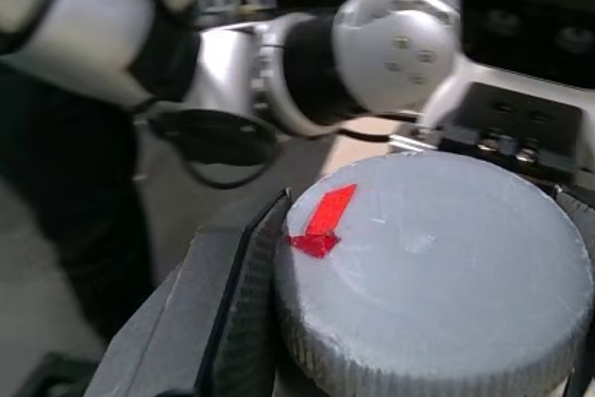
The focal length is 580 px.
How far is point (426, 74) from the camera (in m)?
0.26
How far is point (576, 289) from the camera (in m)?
0.08
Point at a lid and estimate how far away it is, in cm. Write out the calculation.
Location: (433, 293)
Edge pixels: (277, 289), (594, 289)
Size in pixels = 594 - 277 = 317 px
True size ~ 4.4 cm
Depth = focal length * true size / size in pixels = 580 * 4.4 / 317 = 8.1 cm
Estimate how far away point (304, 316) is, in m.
0.07
